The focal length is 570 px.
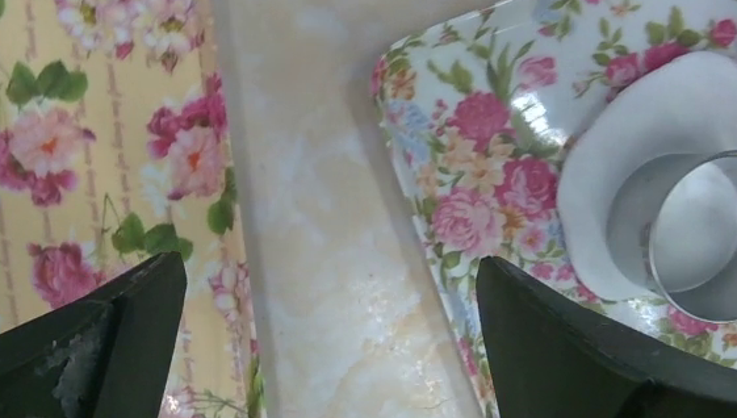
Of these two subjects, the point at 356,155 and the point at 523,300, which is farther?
the point at 356,155

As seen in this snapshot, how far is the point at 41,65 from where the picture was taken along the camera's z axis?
24.7 centimetres

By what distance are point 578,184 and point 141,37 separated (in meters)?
0.21

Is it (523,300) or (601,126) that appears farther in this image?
(601,126)

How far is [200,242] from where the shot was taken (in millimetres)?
262

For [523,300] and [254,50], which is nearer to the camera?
[523,300]

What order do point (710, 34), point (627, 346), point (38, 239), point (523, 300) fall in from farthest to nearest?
1. point (710, 34)
2. point (38, 239)
3. point (523, 300)
4. point (627, 346)

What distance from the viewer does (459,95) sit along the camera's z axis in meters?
0.27

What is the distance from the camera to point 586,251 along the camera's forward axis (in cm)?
27.4

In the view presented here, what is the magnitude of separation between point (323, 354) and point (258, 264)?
5.4 centimetres

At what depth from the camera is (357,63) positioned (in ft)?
0.87

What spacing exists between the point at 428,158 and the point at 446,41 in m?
0.05

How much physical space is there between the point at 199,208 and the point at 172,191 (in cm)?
1.4

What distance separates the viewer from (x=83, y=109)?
250 millimetres

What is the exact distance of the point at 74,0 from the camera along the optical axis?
0.809 ft

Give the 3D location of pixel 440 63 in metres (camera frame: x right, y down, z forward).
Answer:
(0.033, -0.068, 0.267)

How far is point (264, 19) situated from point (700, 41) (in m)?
0.21

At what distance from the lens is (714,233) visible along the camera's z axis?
0.917ft

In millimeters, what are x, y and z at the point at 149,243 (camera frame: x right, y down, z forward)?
(-103, 16, 258)

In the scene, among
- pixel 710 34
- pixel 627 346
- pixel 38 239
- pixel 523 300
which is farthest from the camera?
pixel 710 34

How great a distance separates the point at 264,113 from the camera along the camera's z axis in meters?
0.26

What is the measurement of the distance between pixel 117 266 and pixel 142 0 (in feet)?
0.40

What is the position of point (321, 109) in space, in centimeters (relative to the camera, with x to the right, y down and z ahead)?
(-2.3, -4.7, 26.6)
